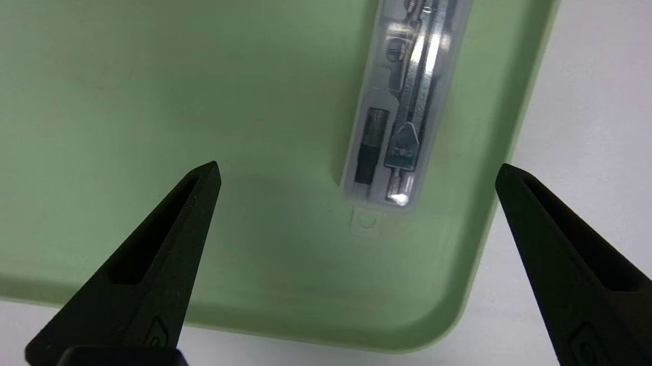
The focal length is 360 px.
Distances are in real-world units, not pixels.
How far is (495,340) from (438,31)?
16.8 cm

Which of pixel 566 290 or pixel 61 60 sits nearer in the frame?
pixel 566 290

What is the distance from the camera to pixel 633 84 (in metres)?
0.16

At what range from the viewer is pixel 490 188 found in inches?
6.85

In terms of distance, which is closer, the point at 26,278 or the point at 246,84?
the point at 246,84

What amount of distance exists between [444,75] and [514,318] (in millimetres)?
140

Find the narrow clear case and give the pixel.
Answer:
[403, 99]

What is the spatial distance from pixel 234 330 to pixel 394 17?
17.9 cm

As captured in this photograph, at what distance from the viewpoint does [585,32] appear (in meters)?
0.16

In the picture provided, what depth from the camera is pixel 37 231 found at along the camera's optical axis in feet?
0.63

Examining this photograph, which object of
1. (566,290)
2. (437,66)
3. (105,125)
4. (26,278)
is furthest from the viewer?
(26,278)

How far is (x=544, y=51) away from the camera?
0.506ft

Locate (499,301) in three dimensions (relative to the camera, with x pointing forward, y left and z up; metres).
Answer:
(0.196, -0.094, -0.065)

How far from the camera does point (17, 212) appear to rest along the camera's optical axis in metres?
0.19

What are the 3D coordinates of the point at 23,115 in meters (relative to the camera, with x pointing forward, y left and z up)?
(0.174, 0.145, 0.033)

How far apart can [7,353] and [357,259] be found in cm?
22.2

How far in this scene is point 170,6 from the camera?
158 millimetres

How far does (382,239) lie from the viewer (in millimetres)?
186
